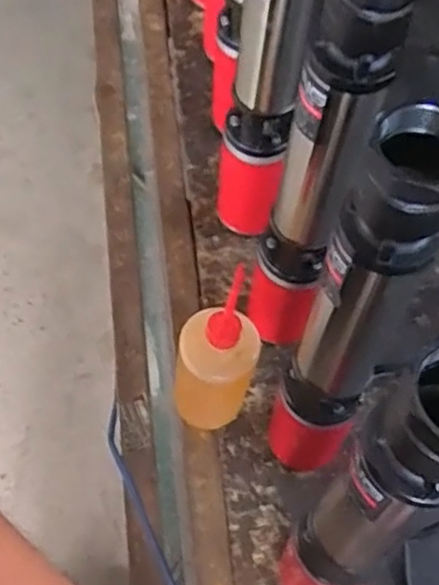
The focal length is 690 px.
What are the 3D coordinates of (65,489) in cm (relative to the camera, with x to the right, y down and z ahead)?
(-35.0, 44.8, 151.9)

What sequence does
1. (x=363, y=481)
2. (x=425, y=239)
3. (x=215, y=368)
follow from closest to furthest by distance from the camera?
(x=363, y=481)
(x=425, y=239)
(x=215, y=368)

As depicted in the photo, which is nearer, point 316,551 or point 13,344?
point 316,551

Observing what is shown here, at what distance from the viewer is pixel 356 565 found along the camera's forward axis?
0.479m

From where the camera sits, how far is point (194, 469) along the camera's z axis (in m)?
0.713

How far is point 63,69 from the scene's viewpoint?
1.991 m

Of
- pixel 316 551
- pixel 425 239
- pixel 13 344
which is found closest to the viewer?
pixel 425 239

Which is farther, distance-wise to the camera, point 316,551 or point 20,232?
point 20,232

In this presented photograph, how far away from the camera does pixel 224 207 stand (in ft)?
2.828

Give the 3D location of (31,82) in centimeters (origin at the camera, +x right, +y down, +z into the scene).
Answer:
(-50.8, -54.9, 197.0)

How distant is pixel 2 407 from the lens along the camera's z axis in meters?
1.548

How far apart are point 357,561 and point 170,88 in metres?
0.697

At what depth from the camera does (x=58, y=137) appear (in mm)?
1890

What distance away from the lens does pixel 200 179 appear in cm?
90.2

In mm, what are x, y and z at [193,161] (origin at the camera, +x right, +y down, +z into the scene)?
(-33, -160, 916)

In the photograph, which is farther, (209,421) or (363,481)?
(209,421)

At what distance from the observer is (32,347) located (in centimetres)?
162.1

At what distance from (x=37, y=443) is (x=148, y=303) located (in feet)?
1.424

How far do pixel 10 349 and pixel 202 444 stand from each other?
1.012 m

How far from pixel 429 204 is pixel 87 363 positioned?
51.05 inches

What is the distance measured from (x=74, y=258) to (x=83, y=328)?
0.201 m

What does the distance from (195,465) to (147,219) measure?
3.703ft

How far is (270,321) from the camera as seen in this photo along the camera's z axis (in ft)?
2.576
